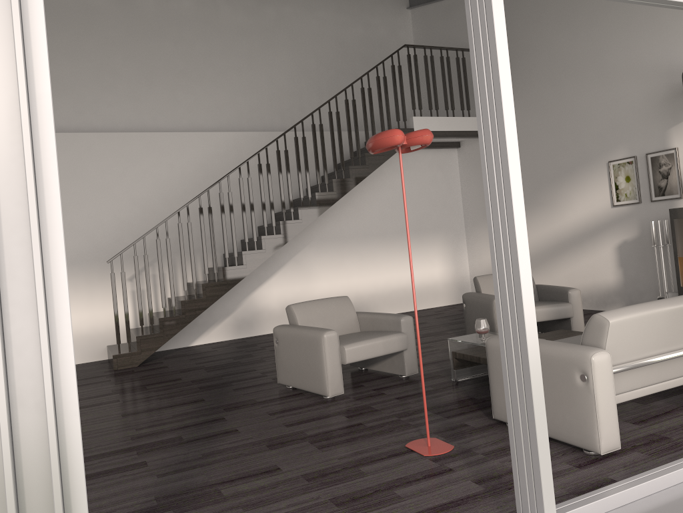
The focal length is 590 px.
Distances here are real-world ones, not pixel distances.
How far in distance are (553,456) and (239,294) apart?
6091mm

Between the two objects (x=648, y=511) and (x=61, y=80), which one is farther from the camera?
(x=61, y=80)

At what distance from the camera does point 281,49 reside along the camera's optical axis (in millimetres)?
10152

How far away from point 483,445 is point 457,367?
58.6 inches

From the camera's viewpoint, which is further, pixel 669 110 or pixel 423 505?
pixel 669 110

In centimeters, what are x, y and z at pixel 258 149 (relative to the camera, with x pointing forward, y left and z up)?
(882, 124, 126)

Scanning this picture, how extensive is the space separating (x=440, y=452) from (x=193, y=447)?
159 centimetres

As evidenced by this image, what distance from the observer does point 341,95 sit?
10.6 m

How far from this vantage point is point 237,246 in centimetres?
860

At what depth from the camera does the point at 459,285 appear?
402 inches

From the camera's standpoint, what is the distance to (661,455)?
292 cm

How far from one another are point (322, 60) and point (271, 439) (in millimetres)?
8007

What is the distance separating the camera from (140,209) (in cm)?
806

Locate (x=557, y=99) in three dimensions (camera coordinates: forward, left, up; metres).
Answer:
(8.23, -3.01, 1.87)

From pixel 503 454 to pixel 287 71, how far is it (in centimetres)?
827

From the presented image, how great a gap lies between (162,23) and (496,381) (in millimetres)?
8043

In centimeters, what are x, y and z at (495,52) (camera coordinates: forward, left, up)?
(218, -57, 67)

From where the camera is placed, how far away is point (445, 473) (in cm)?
297

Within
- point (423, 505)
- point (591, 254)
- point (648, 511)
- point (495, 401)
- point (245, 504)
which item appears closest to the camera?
point (648, 511)

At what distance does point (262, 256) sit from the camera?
304 inches

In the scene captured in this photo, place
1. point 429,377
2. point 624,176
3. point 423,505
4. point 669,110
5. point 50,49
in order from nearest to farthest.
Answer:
point 423,505 → point 429,377 → point 669,110 → point 624,176 → point 50,49

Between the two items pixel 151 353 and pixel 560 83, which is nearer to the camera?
pixel 151 353

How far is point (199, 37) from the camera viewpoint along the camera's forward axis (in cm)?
956
